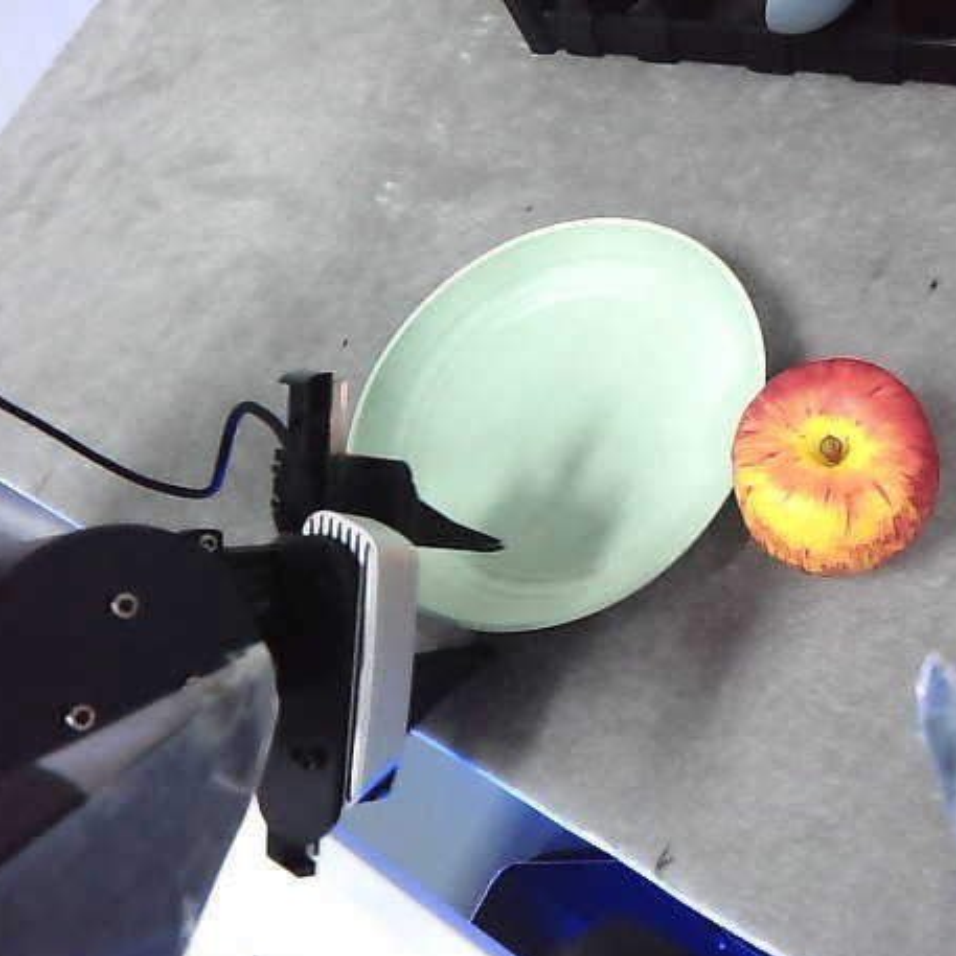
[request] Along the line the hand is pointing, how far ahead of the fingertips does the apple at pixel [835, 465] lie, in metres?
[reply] Approximately 0.170 metres.
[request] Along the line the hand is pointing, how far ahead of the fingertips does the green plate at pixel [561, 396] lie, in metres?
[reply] Approximately 0.309 metres.
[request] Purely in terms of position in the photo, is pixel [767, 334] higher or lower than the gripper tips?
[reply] In the photo, pixel [767, 334] appears higher than the gripper tips.
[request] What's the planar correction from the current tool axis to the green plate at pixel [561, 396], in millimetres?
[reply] You'd move 19 millimetres to the left and 41 millimetres down.
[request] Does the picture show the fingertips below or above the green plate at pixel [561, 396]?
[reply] The fingertips appear below the green plate at pixel [561, 396] in the picture.
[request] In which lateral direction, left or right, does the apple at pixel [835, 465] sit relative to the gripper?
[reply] Right, as far as I can tell.
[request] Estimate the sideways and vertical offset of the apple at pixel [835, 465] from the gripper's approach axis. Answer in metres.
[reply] To center the apple at pixel [835, 465] on the tool axis, the gripper moves 0.074 metres to the right and 0.027 metres down.
